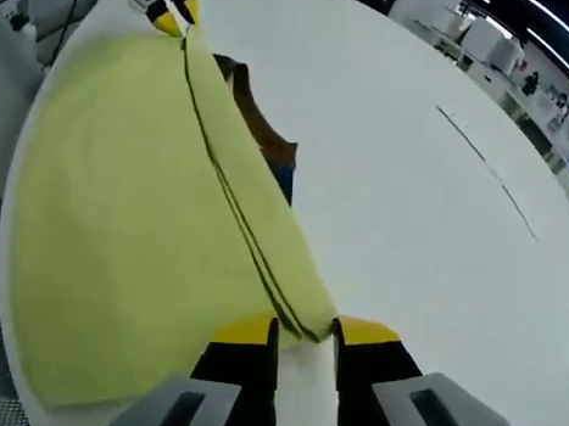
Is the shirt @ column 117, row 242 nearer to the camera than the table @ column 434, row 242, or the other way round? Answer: I'd say the shirt.
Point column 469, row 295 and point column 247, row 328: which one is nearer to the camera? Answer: Point column 247, row 328 is nearer the lens.
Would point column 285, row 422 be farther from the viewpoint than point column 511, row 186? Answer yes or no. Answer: no
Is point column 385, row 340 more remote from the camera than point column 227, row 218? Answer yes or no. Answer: no
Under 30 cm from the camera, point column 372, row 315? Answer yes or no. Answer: yes
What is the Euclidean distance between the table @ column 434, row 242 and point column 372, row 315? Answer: About 9.1 cm apart.
